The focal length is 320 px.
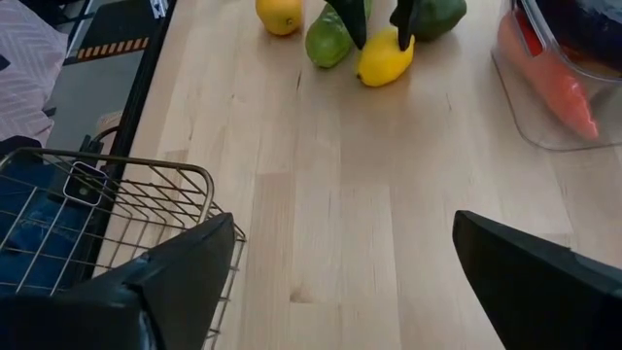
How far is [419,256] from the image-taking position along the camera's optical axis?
0.891ft

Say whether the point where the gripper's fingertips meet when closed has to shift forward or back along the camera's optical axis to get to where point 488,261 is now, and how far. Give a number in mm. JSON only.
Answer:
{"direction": "back", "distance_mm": 22}

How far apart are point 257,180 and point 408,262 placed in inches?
6.89

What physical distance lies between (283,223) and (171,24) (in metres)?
0.41

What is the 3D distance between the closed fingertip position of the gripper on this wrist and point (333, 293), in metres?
0.19

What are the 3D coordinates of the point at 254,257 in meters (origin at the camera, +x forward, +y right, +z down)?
(0.309, -0.054, 0.078)

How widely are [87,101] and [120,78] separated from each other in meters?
0.23

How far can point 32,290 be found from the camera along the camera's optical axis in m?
0.34

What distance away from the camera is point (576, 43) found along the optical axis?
244mm

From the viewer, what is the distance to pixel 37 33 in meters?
2.02

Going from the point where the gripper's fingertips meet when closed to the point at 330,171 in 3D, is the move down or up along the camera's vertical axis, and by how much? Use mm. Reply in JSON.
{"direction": "up", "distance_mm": 24}

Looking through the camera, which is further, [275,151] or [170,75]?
[170,75]

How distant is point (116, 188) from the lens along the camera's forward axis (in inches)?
15.24

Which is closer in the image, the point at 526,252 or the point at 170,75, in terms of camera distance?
the point at 526,252

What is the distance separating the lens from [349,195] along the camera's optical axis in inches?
12.22

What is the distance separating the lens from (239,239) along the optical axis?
1.049 ft

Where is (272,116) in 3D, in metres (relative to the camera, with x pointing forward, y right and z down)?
(0.377, -0.044, -0.073)

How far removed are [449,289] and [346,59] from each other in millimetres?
276

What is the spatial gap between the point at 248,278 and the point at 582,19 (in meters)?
0.35

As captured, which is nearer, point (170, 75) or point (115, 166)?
point (115, 166)

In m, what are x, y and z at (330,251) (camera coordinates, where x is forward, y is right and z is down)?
(0.293, 0.020, 0.069)

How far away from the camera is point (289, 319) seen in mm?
277

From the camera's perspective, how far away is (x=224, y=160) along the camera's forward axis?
367 millimetres

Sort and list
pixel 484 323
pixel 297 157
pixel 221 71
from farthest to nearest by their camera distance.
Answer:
pixel 221 71, pixel 297 157, pixel 484 323

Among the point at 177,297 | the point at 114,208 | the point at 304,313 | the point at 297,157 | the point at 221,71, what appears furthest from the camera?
the point at 221,71

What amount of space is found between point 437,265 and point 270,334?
0.16 metres

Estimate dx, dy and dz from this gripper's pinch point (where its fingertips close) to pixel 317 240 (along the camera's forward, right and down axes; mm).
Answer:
(191, -3, 42)
